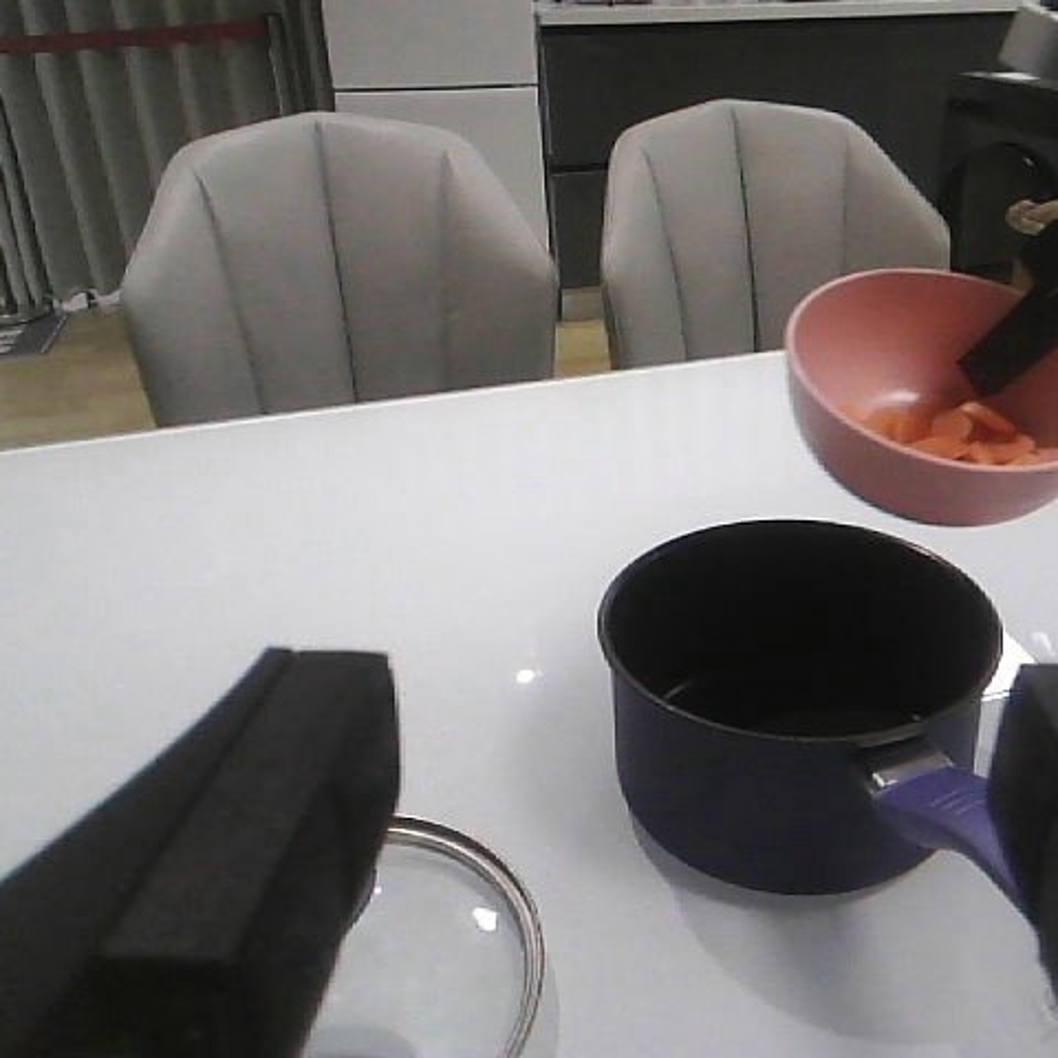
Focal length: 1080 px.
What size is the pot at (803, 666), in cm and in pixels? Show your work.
True size ≈ 14.3 cm
Edges: (615, 721), (979, 705)
Size in the image = √((979 - 615)² + (721 - 705)²) = 364 px
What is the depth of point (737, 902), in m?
0.429
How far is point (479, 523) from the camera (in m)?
0.721
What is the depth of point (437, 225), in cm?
132.3
